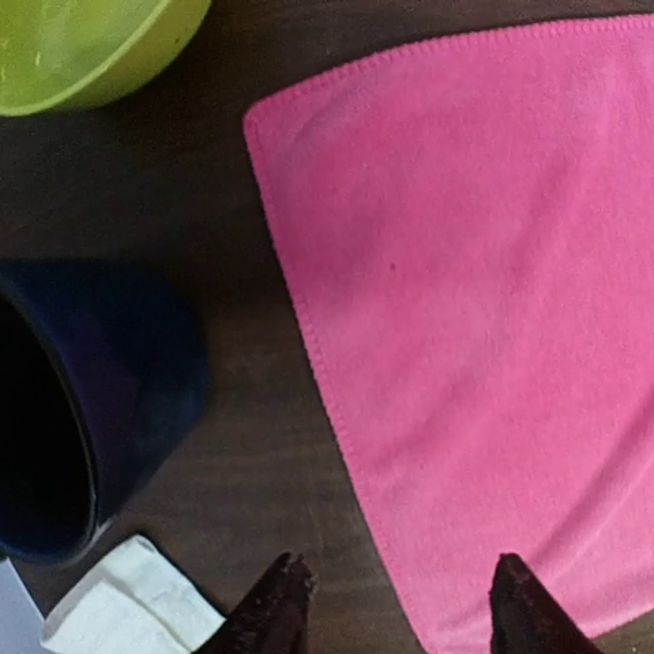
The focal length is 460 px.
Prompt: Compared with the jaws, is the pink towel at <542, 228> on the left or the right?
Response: Going by the photo, right.

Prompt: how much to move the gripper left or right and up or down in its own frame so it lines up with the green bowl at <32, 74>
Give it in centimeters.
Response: The in-plane displacement from the gripper axis to the green bowl at <32, 74> amounts to 14.9 centimeters to the left and 13.4 centimeters up.

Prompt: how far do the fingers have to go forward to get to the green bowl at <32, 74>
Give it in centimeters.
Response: The green bowl at <32, 74> is 9.4 centimeters ahead.

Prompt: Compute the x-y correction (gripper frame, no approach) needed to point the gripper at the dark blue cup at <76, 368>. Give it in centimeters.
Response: It's 7.4 centimeters to the left and 4.4 centimeters up in the gripper's frame.

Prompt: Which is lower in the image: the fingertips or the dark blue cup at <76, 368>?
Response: In the image, the fingertips appear lower than the dark blue cup at <76, 368>.

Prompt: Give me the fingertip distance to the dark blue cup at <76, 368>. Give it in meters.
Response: Roughly 0.087 meters.

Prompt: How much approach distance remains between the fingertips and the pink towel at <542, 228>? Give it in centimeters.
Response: 10.0 centimeters forward.

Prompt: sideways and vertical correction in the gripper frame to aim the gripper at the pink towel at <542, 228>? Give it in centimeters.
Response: The sideways and vertical offset from the gripper's axis to the pink towel at <542, 228> is 5.3 centimeters to the right and 5.9 centimeters up.

